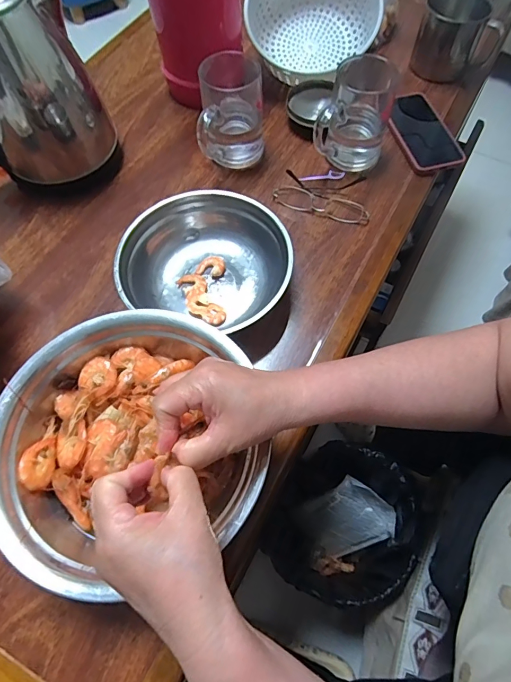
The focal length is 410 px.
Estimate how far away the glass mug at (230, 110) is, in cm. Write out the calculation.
Edge pixels: (227, 51), (232, 170)
Real span ≈ 16.4 cm
Span in pixels = √((232 - 227)² + (170 - 51)²) = 119 px
Distance from the camera = focal length · real span / span in pixels = 410 · 16.4 / 119 = 56.5 cm
